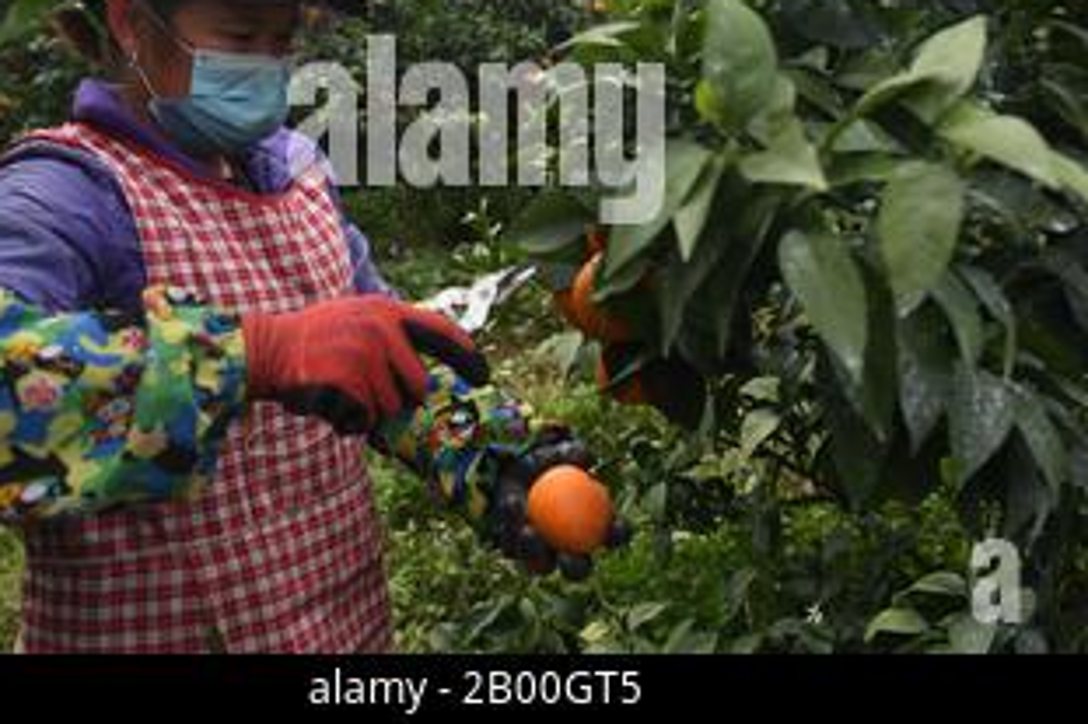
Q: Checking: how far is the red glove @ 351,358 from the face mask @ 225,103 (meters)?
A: Roughly 0.39 m.
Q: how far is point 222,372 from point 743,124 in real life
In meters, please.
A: Roughly 0.45 m.
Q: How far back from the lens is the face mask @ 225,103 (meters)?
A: Roughly 1.99 m.
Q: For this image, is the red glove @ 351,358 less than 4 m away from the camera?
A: Yes.
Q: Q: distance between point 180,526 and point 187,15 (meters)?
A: Roughly 0.45 m.
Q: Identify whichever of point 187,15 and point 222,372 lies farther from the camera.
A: Point 187,15.
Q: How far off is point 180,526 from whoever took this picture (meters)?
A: Roughly 1.87 m.
